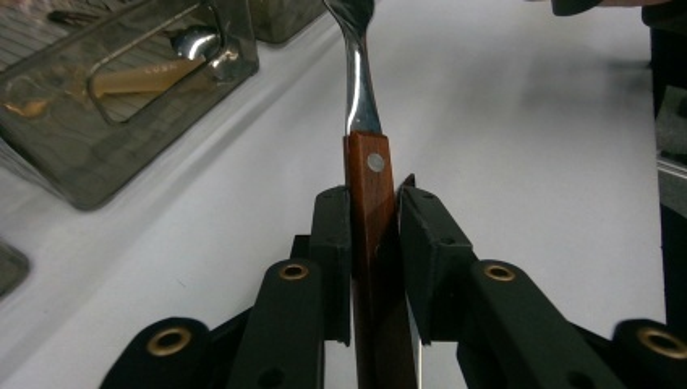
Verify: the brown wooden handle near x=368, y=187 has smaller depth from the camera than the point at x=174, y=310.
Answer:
Yes.
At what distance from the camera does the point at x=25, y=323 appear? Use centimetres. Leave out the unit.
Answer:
14.7
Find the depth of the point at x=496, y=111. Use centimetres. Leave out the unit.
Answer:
23.9
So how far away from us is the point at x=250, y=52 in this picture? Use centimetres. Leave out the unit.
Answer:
24.0
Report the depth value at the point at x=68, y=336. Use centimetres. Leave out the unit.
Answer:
14.5
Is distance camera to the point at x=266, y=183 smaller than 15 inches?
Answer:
Yes.
